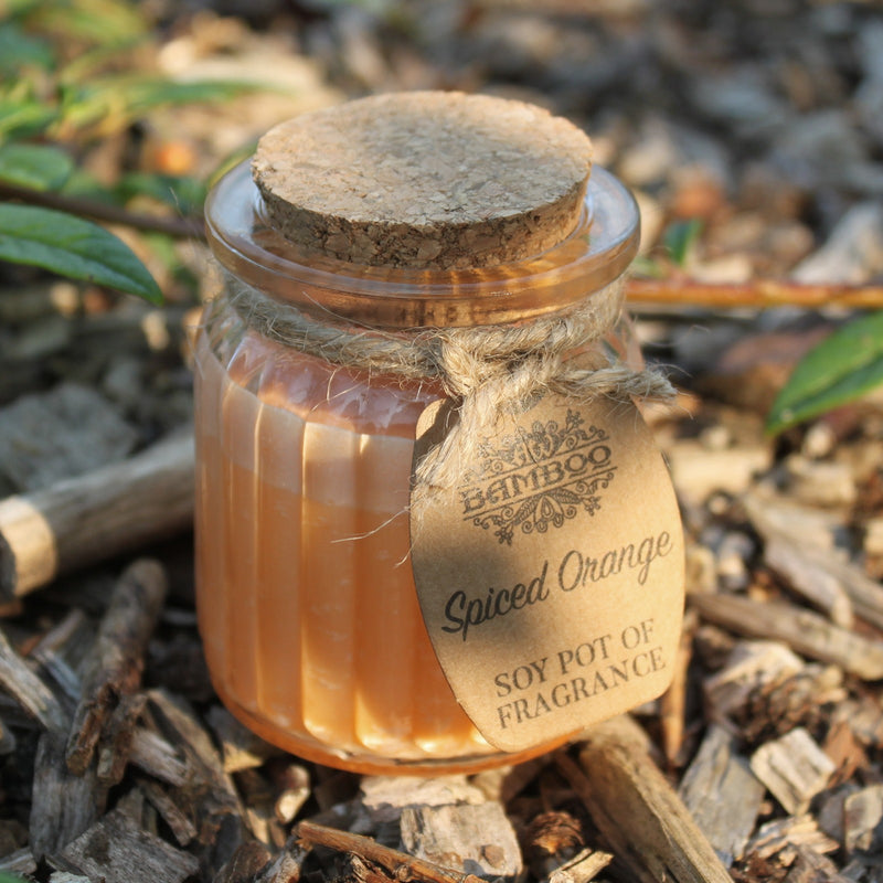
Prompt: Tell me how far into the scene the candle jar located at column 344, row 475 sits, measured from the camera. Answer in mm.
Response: 221

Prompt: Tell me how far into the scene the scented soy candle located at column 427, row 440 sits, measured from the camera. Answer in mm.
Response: 216

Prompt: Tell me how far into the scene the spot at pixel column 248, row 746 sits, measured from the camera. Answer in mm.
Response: 259

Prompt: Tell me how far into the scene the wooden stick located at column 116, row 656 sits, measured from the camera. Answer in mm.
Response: 259

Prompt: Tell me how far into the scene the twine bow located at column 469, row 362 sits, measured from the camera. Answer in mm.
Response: 215

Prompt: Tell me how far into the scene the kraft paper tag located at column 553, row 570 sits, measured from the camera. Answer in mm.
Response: 227

